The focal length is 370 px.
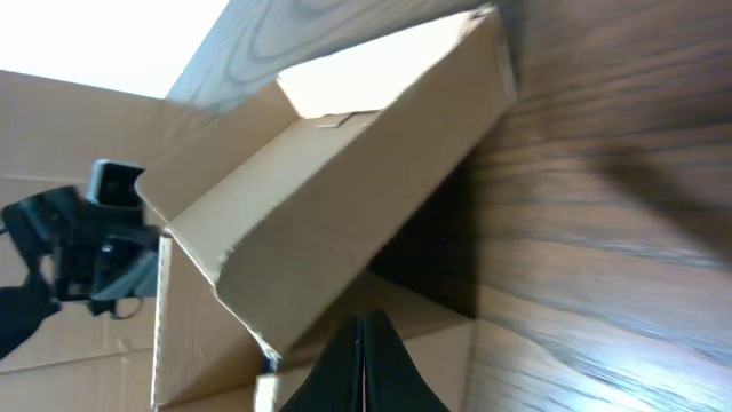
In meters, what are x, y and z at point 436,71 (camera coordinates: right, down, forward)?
(0.025, -0.044, 0.123)

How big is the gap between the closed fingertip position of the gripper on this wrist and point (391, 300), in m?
0.090

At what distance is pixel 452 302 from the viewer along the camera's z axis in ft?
0.587

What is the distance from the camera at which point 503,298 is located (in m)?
0.157

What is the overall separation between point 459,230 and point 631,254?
0.071 meters

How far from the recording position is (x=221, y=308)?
0.892 feet

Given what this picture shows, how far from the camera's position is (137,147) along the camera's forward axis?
864mm

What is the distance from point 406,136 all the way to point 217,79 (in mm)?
472

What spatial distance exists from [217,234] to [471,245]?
133 mm

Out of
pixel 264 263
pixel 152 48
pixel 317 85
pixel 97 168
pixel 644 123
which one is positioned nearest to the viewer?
pixel 264 263

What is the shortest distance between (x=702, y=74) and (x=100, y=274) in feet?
1.310

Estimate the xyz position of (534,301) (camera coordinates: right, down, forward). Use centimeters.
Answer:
(6.8, 3.8, 14.6)

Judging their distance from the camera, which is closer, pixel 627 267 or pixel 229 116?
pixel 627 267

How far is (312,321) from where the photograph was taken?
0.111 meters

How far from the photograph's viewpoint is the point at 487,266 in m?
0.164

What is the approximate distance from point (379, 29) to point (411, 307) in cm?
16.8

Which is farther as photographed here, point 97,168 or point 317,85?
point 97,168

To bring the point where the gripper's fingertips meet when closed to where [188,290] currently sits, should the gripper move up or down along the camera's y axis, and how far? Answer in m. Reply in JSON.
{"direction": "down", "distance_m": 0.025}

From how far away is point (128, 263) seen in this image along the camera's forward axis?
31.1 cm

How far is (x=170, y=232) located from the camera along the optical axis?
243 mm

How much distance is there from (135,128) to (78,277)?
657mm

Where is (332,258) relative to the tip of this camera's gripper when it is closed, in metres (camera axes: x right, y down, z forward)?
(-0.009, -0.019, 0.016)

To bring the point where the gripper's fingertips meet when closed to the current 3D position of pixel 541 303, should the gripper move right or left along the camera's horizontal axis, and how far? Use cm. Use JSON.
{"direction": "right", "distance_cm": 7.0}

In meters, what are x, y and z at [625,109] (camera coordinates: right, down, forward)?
(0.088, -0.032, 0.124)

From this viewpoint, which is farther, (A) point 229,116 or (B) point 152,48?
(B) point 152,48

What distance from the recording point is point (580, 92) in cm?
13.5

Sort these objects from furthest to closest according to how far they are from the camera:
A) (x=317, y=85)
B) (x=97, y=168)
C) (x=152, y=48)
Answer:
(x=152, y=48) > (x=97, y=168) > (x=317, y=85)
